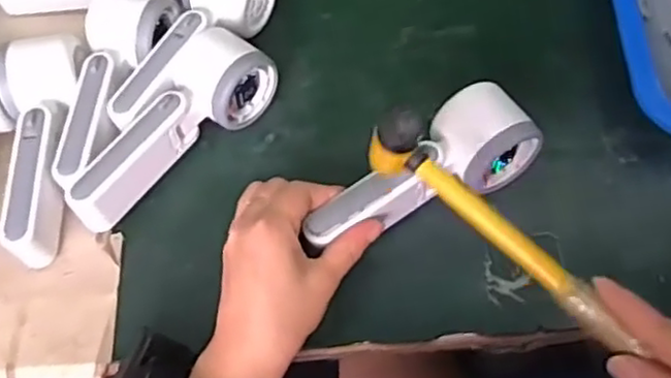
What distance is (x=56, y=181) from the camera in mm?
450

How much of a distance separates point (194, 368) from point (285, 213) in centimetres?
10.1

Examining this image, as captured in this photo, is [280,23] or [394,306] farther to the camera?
[280,23]

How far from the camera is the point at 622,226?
0.461m

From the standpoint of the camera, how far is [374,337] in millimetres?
430

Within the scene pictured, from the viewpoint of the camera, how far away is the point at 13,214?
1.424ft

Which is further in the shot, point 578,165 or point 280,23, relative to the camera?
point 280,23

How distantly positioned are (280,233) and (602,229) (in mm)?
220

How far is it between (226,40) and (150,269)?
17.1 centimetres

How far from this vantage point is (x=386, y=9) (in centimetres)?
57.6

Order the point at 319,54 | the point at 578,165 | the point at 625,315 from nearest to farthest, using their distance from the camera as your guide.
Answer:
the point at 625,315 < the point at 578,165 < the point at 319,54

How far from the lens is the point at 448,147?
453 mm

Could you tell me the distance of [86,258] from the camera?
0.460 meters

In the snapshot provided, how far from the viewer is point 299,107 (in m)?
0.522

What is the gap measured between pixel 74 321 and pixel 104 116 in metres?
0.139

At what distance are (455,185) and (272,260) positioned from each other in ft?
0.359

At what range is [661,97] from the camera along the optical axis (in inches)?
18.48

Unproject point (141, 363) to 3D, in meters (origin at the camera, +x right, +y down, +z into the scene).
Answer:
(-0.110, 0.099, 0.392)

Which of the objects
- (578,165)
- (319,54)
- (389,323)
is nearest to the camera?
(389,323)

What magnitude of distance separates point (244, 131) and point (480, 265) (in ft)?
0.644

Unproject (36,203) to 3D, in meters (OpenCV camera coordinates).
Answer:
(-0.191, 0.010, 0.442)

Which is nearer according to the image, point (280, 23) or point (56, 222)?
point (56, 222)

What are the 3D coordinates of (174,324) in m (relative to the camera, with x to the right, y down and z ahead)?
(-0.103, 0.087, 0.443)
